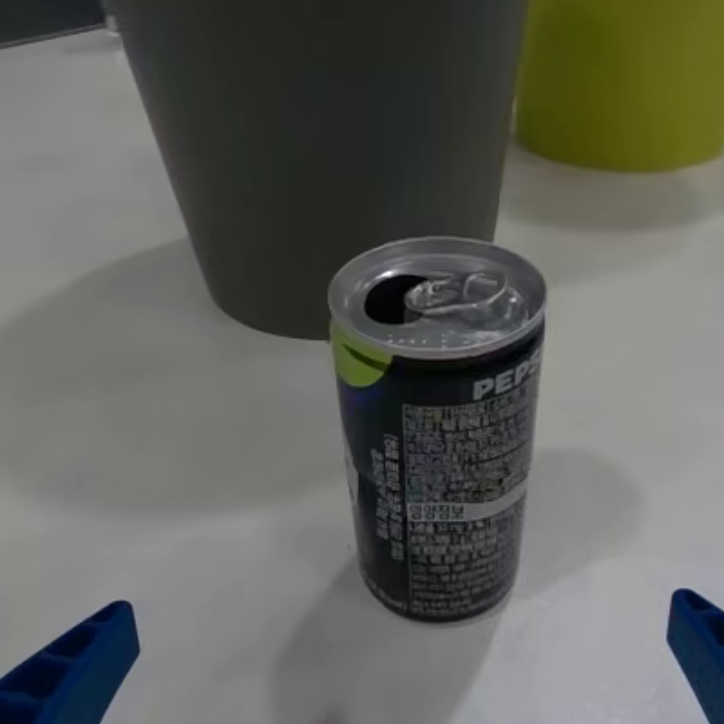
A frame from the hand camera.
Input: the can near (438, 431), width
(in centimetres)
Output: 4.9 centimetres
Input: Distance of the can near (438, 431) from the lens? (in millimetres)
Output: 168 millimetres
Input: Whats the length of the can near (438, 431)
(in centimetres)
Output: 11.3 centimetres
